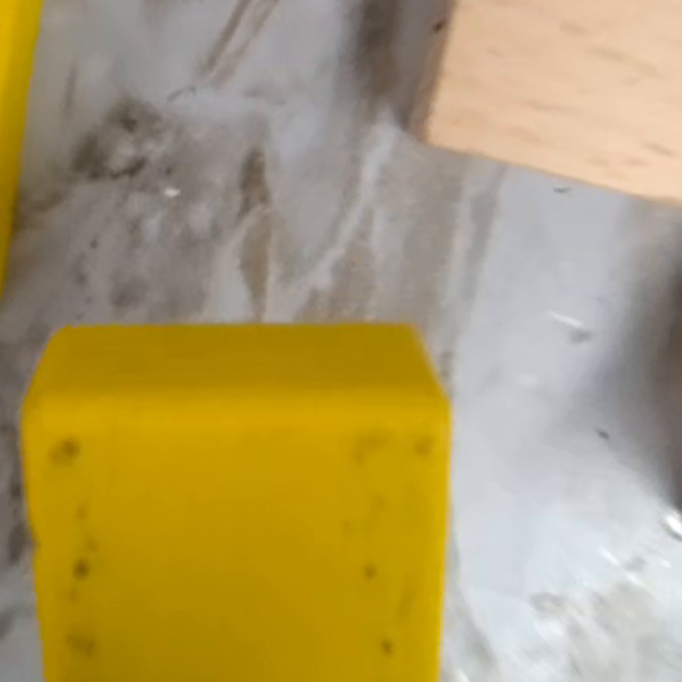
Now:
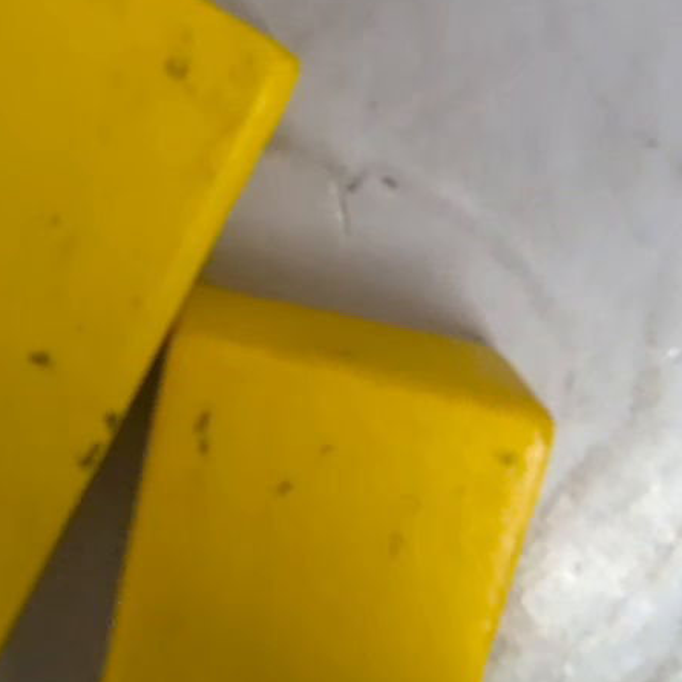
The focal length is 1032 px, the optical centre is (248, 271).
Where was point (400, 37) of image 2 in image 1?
out of view
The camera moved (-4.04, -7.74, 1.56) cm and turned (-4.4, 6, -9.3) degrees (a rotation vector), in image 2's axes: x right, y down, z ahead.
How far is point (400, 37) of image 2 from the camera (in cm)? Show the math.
Same point in image 1: out of view, so can't triangulate
Depth by eye ~ 8.2 cm
